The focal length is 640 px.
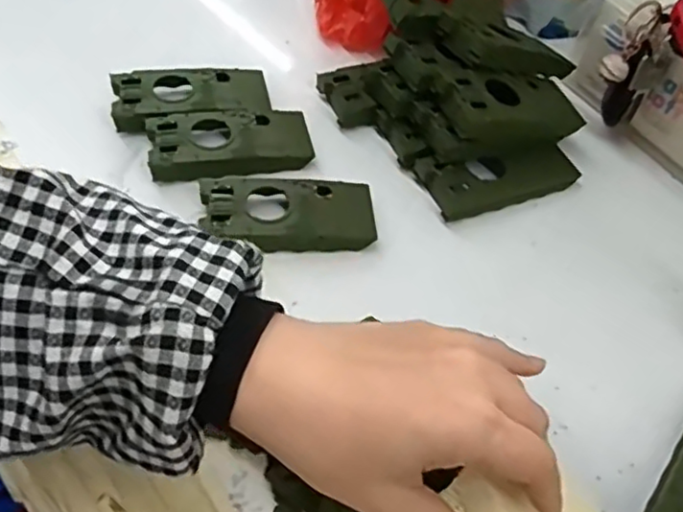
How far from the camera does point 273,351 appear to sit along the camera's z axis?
231mm

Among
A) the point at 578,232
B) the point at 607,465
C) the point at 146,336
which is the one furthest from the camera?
the point at 578,232

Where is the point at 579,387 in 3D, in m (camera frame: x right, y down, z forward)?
(0.129, 0.071, 0.346)

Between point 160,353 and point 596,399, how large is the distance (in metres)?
0.241

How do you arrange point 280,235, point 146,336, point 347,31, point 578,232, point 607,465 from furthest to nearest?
1. point 347,31
2. point 578,232
3. point 280,235
4. point 607,465
5. point 146,336

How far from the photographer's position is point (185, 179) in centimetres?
40.4

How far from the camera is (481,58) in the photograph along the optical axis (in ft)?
1.307

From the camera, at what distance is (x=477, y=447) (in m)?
0.226

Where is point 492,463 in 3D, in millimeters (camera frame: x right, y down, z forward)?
(54, 74, 228)

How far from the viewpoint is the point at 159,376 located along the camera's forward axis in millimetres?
211

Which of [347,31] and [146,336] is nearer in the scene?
[146,336]

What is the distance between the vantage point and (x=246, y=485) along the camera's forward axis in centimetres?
30.4

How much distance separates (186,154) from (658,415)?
310 millimetres

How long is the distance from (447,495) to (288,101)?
0.287m

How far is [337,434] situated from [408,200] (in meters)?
0.212

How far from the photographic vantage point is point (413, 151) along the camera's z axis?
1.385 feet

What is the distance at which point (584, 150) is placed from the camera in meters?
0.438

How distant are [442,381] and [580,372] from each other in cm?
15.5

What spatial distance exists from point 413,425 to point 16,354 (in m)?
0.146

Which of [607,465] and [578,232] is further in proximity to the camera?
[578,232]

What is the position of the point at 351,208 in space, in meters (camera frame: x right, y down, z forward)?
(0.006, -0.029, 0.393)

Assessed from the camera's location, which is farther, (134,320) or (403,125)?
(403,125)

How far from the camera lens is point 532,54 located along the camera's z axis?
1.391 feet
